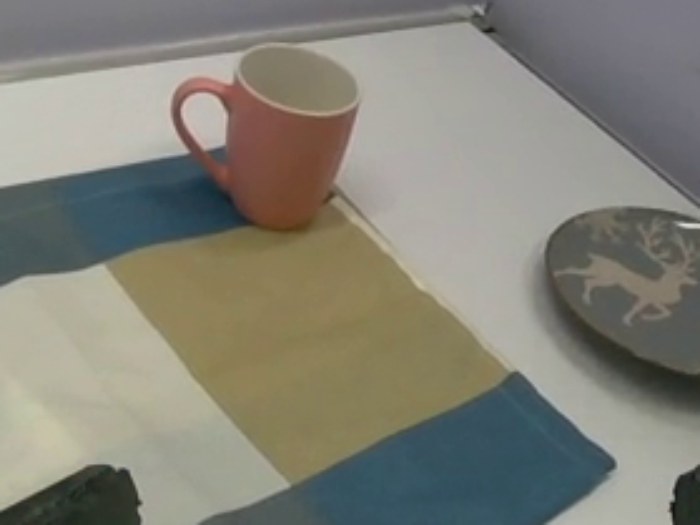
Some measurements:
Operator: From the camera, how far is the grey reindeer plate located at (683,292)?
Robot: 75.1 centimetres
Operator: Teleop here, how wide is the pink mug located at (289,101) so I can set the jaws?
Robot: 11.4 centimetres
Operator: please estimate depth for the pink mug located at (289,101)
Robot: 65.1 centimetres
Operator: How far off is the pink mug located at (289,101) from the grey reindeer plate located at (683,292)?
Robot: 32.5 centimetres
